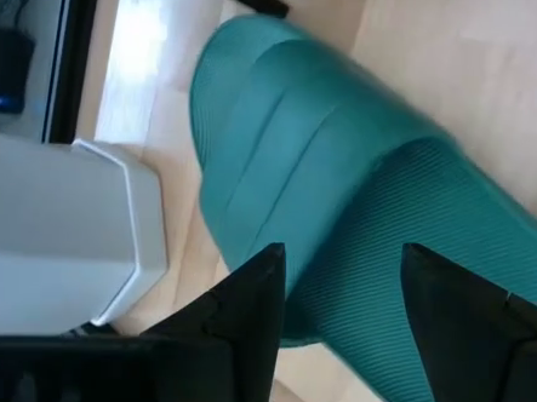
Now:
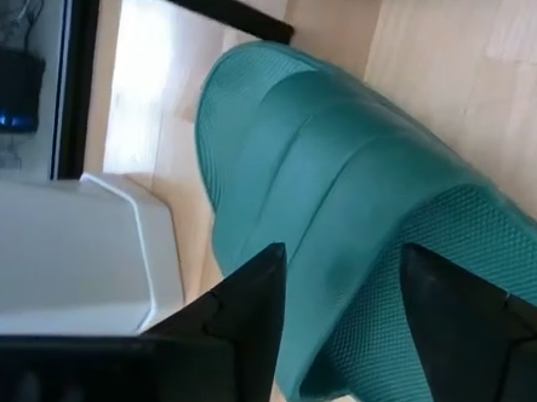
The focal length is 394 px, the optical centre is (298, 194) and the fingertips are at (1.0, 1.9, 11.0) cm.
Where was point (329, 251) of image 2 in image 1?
[305, 202]
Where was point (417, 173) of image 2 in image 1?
[385, 127]
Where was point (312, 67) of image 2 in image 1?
[300, 36]
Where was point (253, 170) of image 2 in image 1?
[241, 130]
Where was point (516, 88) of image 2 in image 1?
[487, 66]
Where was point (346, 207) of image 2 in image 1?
[322, 161]
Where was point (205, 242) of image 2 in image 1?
[192, 205]
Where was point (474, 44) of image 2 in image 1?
[452, 26]
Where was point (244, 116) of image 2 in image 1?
[235, 80]
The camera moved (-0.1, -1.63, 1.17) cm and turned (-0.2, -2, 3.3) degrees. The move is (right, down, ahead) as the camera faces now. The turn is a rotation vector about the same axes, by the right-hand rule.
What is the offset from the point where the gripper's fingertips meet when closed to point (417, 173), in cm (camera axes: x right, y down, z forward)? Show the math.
In image 1: (385, 127)
Lens distortion: small
Without the rotation = (385, 127) rotated by (0.2, 2, -3.3) degrees = (396, 120)
Disparity in y = 120 - 173 = -53 px
Pixels from centre = 120 - 194 = -74 px
Depth = (focal length * move down - pixels from centre * move ahead) / disparity = (394 * (-1.63) - (-74) * 1.17) / (-53) = (-642.22 - (-86.58)) / (-53) = -555.64 / (-53) = 10.5 cm
Right of the camera = (x - centre x) * depth / focal length = (417 - 298) * 10.5 / 394 = 3.2 cm
Down from the camera = (y - centre y) * depth / focal length = (173 - 194) * 10.5 / 394 = -0.6 cm
Offset = (right, down, depth) - fingertips = (3.2, -0.6, 10.5) - (1.0, 1.9, 11.0) = (2.2, -2.5, -0.5) cm
Between the fingers? no
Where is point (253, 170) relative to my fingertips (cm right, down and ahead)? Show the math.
In image 1: (241, 130)
Lens distortion: small
Without the rotation = (241, 130) rotated by (0.2, 2, -3.3) degrees = (251, 132)
Disparity in y = 132 - 170 = -38 px
Pixels from centre = 132 - 194 = -62 px
Depth = (focal length * move down - pixels from centre * move ahead) / disparity = (394 * (-1.63) - (-62) * 1.17) / (-38) = (-642.22 - (-72.54)) / (-38) = -569.68 / (-38) = 15.0 cm
Right of the camera = (x - centre x) * depth / focal length = (253 - 298) * 15.0 / 394 = -1.7 cm
Down from the camera = (y - centre y) * depth / focal length = (170 - 194) * 15.0 / 394 = -0.9 cm
Offset = (right, down, depth) - fingertips = (-1.7, -0.9, 15.0) - (1.0, 1.9, 11.0) = (-2.7, -2.8, 4.0) cm
Between the fingers? no
